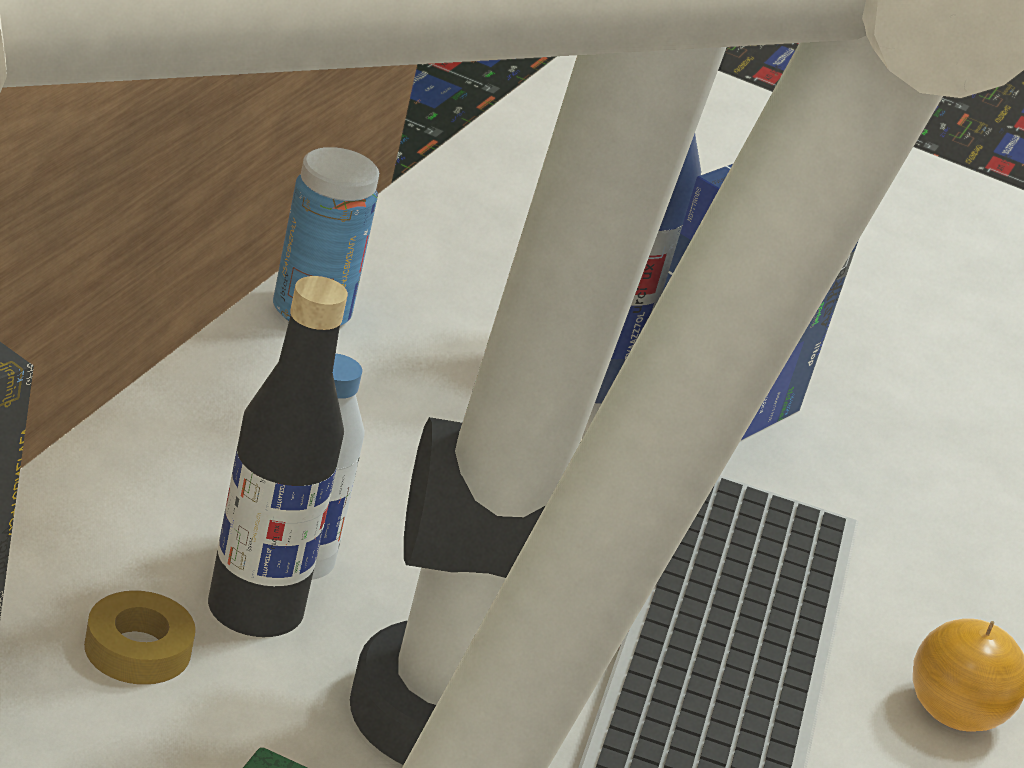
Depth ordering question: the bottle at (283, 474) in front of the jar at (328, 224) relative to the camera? Yes.
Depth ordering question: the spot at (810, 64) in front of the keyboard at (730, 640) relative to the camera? Yes.
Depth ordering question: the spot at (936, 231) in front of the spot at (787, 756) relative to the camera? No.
